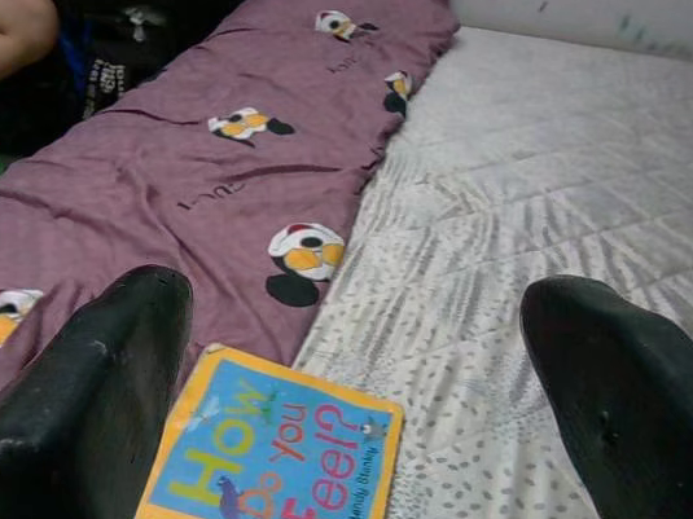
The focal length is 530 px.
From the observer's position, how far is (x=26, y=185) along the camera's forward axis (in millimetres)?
664

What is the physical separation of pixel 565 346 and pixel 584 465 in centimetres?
1.8

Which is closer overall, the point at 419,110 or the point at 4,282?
the point at 4,282

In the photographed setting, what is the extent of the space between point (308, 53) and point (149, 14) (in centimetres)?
45.7

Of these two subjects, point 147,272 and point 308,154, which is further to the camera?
point 308,154

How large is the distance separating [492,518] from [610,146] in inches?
27.20

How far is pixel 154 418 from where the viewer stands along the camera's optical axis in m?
0.084

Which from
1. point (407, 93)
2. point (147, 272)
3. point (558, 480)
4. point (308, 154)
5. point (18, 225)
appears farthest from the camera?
point (407, 93)

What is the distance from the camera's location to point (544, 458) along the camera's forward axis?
17.34 inches

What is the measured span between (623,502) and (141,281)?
0.079 meters

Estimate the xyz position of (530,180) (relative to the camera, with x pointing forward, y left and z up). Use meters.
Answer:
(0.782, -0.269, 0.115)

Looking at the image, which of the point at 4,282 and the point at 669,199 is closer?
the point at 4,282

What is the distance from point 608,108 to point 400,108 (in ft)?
1.330

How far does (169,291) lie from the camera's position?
0.090m

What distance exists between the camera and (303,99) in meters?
0.903

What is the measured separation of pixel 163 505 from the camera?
371 mm

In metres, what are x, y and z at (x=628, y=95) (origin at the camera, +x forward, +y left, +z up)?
(1.045, -0.550, 0.321)

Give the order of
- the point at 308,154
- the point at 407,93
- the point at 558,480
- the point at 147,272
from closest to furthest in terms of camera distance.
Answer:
the point at 147,272, the point at 558,480, the point at 308,154, the point at 407,93

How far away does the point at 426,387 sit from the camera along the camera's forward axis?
489 millimetres

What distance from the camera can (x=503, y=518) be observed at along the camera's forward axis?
40.1cm

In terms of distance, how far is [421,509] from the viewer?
0.403 meters

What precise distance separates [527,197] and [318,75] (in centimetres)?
45.0

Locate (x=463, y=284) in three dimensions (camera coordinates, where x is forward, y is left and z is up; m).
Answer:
(0.600, -0.131, -0.029)
